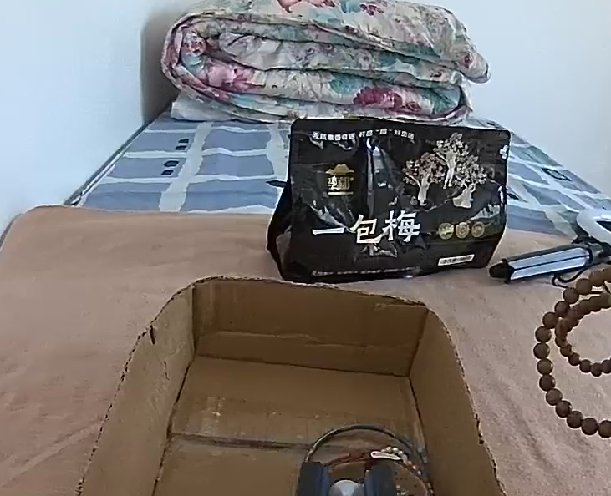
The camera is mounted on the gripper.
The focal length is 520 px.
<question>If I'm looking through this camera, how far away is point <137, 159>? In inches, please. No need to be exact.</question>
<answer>Around 34 inches</answer>
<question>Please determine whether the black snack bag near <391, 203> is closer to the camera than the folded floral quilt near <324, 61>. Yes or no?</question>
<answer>Yes</answer>
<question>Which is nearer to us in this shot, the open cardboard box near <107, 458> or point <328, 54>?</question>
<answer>The open cardboard box near <107, 458></answer>
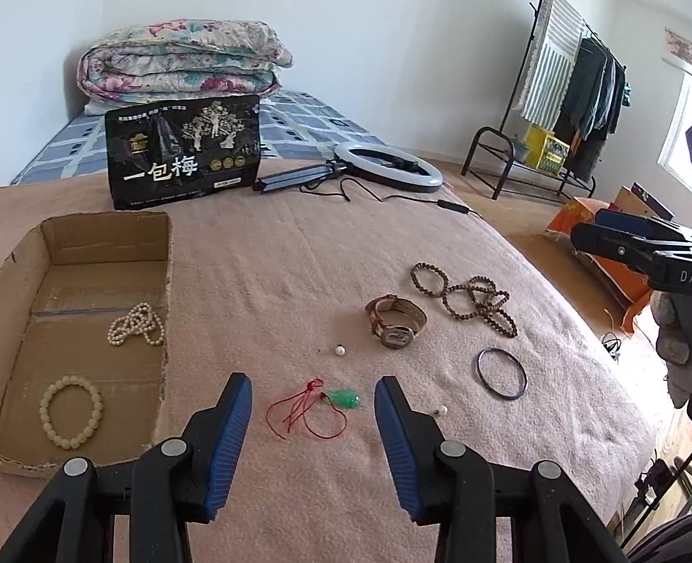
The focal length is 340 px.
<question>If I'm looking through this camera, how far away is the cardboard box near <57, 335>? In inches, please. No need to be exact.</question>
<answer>Around 9 inches</answer>
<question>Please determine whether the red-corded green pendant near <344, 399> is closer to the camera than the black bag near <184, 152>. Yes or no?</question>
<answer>Yes</answer>
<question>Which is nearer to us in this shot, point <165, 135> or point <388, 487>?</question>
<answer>Point <388, 487></answer>
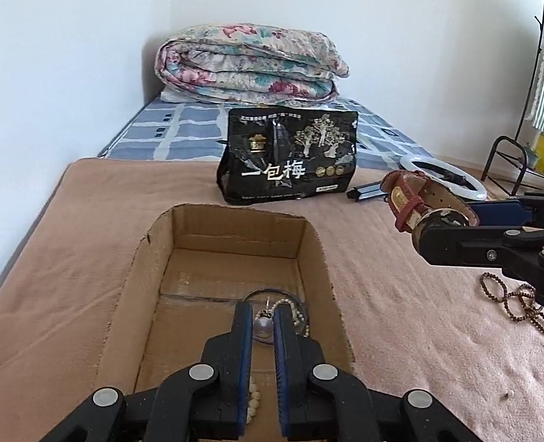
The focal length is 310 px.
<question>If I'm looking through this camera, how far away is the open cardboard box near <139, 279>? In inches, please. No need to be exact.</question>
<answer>Around 10 inches</answer>
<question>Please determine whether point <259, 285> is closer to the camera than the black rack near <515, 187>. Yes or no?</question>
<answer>Yes</answer>
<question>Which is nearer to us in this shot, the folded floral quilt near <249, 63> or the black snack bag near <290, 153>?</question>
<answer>The black snack bag</answer>
